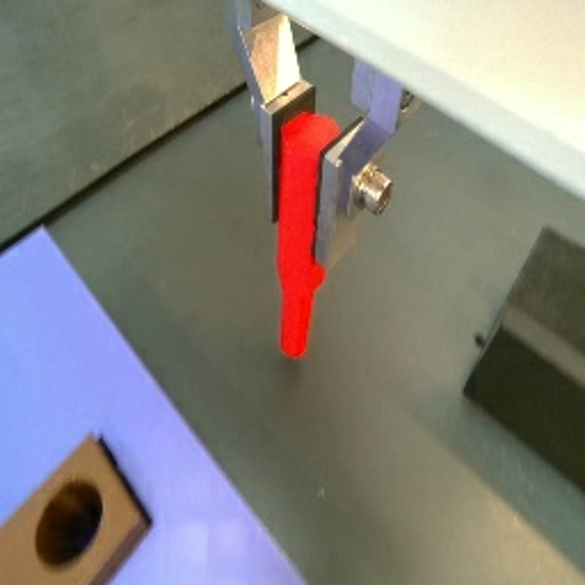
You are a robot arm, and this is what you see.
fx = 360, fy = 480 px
real distance the point at <234, 213> to the point at <561, 222> - 9 in
distance from camera to the point at <275, 460> - 7 in
farther from viewpoint the point at <30, 529> vs the point at <234, 213> - the point at <234, 213>
